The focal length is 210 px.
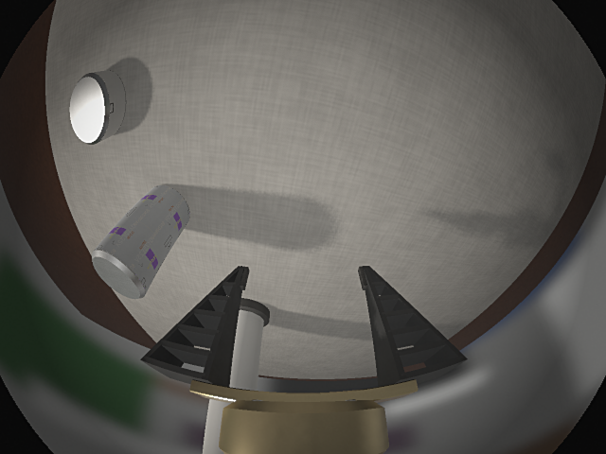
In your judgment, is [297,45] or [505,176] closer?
[297,45]

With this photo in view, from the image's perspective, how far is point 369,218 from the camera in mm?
241

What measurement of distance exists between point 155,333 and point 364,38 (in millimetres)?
869

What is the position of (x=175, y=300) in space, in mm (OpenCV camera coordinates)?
(-269, 155, 368)

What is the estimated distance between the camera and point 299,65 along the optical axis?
0.143 metres

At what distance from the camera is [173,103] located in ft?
0.510

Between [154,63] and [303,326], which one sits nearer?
[154,63]

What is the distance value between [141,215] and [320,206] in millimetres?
189

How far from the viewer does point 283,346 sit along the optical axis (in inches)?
19.29

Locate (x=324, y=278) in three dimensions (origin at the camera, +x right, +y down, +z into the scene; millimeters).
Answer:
(32, 77, 308)

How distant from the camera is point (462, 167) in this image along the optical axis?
0.635ft

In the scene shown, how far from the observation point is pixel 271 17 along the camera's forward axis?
113mm

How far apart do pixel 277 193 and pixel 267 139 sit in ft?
0.196

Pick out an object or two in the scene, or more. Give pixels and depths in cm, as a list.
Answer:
- can (141, 241): 14.8 cm

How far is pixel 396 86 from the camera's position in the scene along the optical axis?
0.149 m

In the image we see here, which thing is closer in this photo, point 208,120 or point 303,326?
point 208,120

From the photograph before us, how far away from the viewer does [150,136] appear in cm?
17.3

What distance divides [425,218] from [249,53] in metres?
0.270
